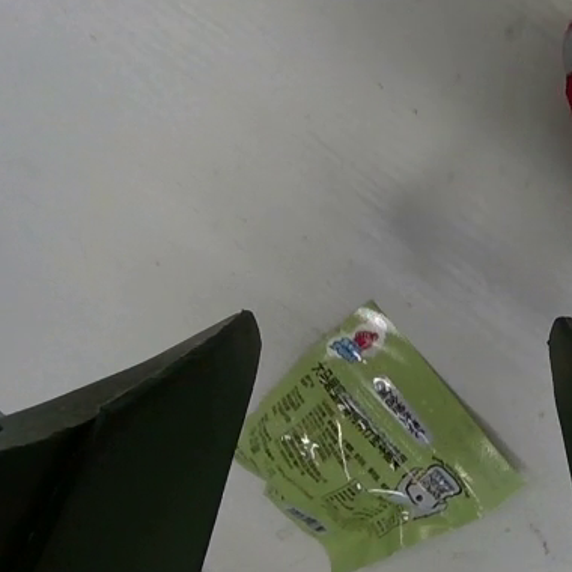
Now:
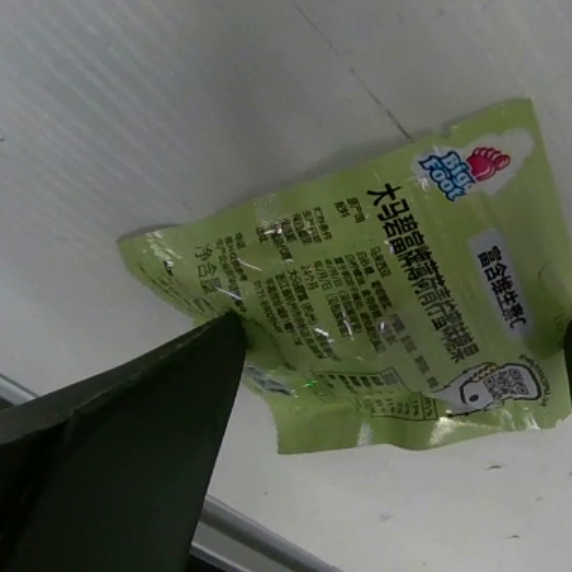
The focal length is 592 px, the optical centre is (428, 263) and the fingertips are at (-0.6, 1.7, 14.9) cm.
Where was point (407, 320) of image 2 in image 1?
[353, 442]
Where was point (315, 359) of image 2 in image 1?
[315, 483]
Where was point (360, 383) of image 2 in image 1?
[345, 497]
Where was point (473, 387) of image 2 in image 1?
[415, 488]
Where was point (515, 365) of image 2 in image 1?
[434, 466]
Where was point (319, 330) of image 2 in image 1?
[311, 460]
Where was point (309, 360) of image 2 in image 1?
[313, 486]
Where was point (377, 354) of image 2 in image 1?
[344, 470]
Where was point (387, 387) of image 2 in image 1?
[364, 500]
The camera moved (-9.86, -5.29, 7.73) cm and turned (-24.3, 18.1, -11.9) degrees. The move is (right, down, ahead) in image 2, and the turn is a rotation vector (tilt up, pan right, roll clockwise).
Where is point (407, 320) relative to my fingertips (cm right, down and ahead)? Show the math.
Same point in image 1: (353, 442)
Lens distortion: small
Corrected for the turn = (353, 442) rotated by (24.3, -18.1, 11.9) degrees = (140, 148)
Disparity in x = 140 - 407 = -267 px
Pixels from centre = 140 - 428 = -288 px
Depth = (focal length * move right - pixels from centre * move ahead) / disparity = (592 * (-9.86) - (-288) * 7.73) / (-267) = (-5837.12 - (-2226.24)) / (-267) = -3610.88 / (-267) = 13.5 cm
Right of the camera = (x - centre x) * depth / focal length = (407 - 428) * 13.5 / 592 = -0.5 cm
Down from the camera = (y - centre y) * depth / focal length = (320 - 263) * 13.5 / 592 = 1.3 cm
Offset = (right, down, depth) - fingertips = (-0.5, 1.3, 13.5) - (-0.6, 1.7, 14.9) = (0.1, -0.4, -1.4) cm
Between the fingers? maybe
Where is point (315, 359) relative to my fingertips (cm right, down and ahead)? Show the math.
Same point in image 1: (315, 483)
Lens distortion: small
Corrected for the turn = (315, 483) rotated by (24.3, -18.1, 11.9) degrees = (92, 182)
Disparity in x = 92 - 315 = -223 px
Pixels from centre = 92 - 428 = -336 px
Depth = (focal length * move right - pixels from centre * move ahead) / disparity = (592 * (-9.86) - (-336) * 7.73) / (-223) = (-5837.12 - (-2597.28)) / (-223) = -3239.84 / (-223) = 14.5 cm
Right of the camera = (x - centre x) * depth / focal length = (315 - 428) * 14.5 / 592 = -2.8 cm
Down from the camera = (y - centre y) * depth / focal length = (359 - 263) * 14.5 / 592 = 2.4 cm
Offset = (right, down, depth) - fingertips = (-2.8, 2.4, 14.5) - (-0.6, 1.7, 14.9) = (-2.2, 0.7, -0.4) cm
Between the fingers? maybe
